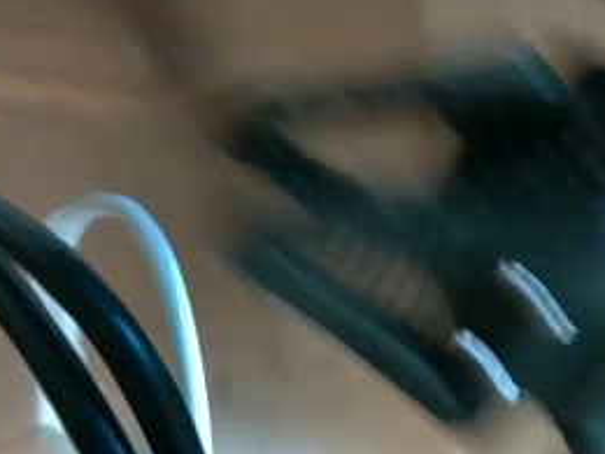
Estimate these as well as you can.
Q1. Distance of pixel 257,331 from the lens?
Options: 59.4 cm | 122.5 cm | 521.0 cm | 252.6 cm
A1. 59.4 cm

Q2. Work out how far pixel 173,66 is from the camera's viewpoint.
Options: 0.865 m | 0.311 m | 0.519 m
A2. 0.519 m

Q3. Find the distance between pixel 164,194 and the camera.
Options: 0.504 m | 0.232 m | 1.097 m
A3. 0.504 m

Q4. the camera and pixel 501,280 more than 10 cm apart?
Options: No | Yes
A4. Yes

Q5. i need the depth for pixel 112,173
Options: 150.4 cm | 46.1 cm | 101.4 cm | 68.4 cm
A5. 46.1 cm

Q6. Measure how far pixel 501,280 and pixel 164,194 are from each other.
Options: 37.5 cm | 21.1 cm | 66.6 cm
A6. 37.5 cm

